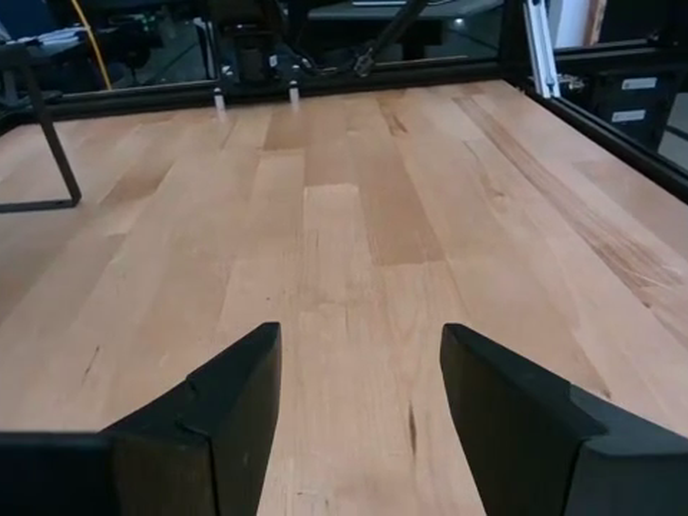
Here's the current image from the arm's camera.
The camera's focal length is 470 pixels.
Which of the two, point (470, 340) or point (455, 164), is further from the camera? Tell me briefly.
The more distant is point (455, 164).
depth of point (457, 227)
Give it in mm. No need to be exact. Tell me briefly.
I'd estimate 334 mm.
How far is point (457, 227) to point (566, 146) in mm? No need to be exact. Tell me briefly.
Around 181 mm, point to point.
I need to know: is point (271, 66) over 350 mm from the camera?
yes
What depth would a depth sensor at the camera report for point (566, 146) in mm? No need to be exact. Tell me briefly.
Maybe 439 mm.
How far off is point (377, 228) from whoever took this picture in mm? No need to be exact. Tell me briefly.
340 mm from the camera.
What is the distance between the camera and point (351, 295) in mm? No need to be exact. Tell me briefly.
It's roughly 277 mm from the lens.
